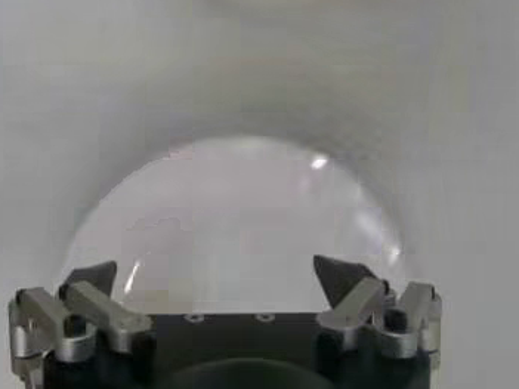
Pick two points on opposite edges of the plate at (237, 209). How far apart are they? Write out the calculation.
True size ≈ 26.6 cm
Opposite edges: (81, 227), (389, 223)
Size in pixels = √((389 - 81)² + (227 - 223)²) = 308 px
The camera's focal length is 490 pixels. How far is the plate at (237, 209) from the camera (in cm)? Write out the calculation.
Distance from the camera = focal length × true size / size in pixels = 490 × 26.6 / 308 = 42.3 cm
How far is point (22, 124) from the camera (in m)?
0.394
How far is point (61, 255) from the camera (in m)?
0.395
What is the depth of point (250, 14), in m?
0.434
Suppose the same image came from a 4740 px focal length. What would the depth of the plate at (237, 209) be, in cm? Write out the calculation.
Distance from the camera = focal length × true size / size in pixels = 4740 × 26.6 / 308 = 409.4 cm
